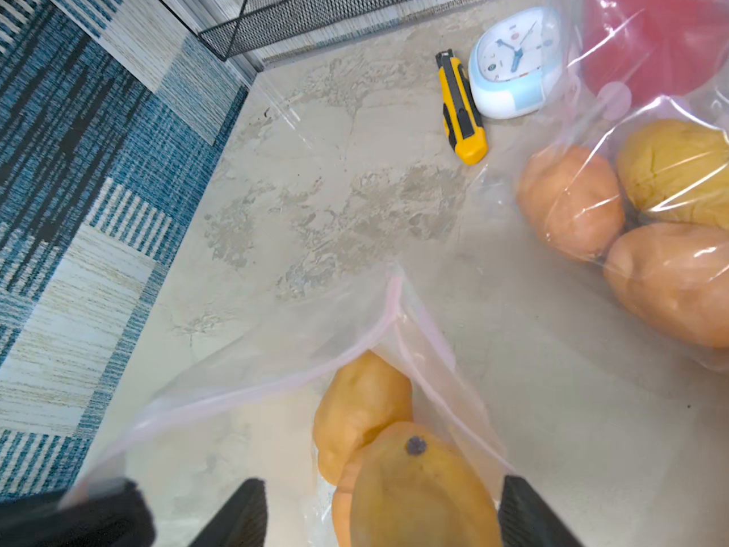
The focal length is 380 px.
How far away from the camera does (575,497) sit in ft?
0.76

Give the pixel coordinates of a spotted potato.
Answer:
[421,539]

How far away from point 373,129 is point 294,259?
0.18m

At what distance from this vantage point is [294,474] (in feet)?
1.12

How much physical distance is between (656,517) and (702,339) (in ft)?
0.33

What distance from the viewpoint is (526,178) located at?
29.0 centimetres

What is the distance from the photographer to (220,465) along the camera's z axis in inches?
15.11

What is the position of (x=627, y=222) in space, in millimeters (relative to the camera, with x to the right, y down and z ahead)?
(179, -32, 251)

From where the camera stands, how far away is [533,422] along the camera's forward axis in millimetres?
262

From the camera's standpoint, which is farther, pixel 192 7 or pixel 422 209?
pixel 192 7

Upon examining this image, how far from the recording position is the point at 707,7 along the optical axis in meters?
0.22

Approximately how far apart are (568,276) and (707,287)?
101 mm

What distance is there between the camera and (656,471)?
0.714 ft

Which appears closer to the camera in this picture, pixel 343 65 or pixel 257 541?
pixel 257 541

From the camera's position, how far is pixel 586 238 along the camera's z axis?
0.25 m

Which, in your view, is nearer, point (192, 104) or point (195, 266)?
point (195, 266)

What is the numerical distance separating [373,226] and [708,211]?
0.28 metres

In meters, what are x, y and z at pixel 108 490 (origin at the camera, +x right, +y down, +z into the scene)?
(-0.058, 0.046, 0.089)
